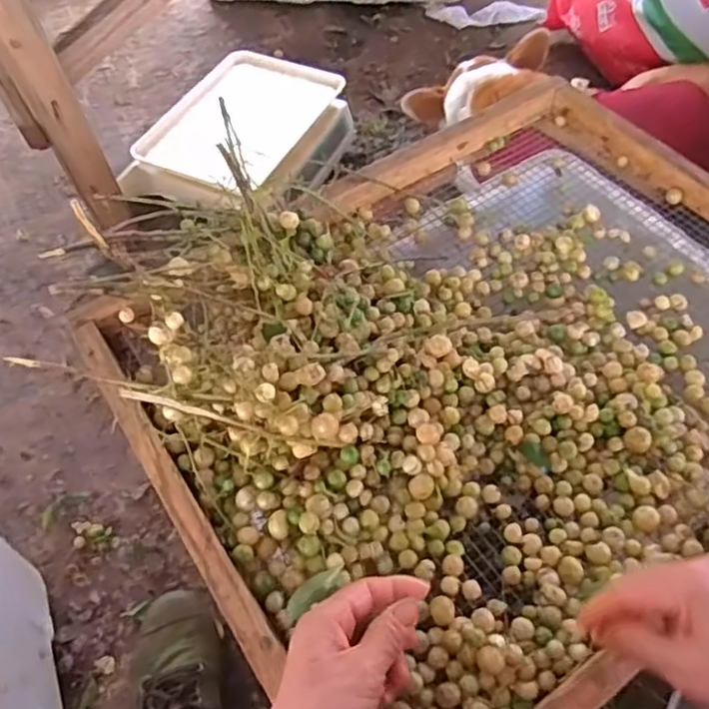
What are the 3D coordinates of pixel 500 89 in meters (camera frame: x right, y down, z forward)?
(0.223, -0.404, 1.018)

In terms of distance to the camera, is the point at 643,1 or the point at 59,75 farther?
the point at 643,1

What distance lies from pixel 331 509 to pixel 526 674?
16.4cm

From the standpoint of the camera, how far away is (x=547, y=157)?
0.701 metres

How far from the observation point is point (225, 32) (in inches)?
54.71

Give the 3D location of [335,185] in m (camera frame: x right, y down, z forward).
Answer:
(-0.019, -0.164, 0.647)

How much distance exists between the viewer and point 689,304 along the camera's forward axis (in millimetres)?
591

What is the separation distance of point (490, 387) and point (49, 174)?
3.096 ft

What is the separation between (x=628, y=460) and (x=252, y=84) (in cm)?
89.3

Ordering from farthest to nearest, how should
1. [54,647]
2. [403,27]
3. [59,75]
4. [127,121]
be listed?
[403,27] > [127,121] > [59,75] > [54,647]

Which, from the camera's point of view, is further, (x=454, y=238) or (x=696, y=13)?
(x=696, y=13)

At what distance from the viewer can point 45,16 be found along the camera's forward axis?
136.7 cm

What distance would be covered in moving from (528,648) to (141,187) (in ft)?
2.945

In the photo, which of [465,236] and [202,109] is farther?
[202,109]

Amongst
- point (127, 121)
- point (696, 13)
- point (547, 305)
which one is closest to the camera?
point (547, 305)

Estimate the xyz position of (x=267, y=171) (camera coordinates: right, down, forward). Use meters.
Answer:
(-0.132, -0.278, 1.013)

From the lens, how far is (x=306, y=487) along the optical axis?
482 millimetres

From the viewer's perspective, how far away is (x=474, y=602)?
0.451 meters

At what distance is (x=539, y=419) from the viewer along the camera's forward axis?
518mm

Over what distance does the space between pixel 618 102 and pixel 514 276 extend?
0.542m

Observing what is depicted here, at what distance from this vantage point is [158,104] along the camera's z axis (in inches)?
49.77

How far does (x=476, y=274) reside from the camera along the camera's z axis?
0.619 meters

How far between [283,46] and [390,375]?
109.8 centimetres
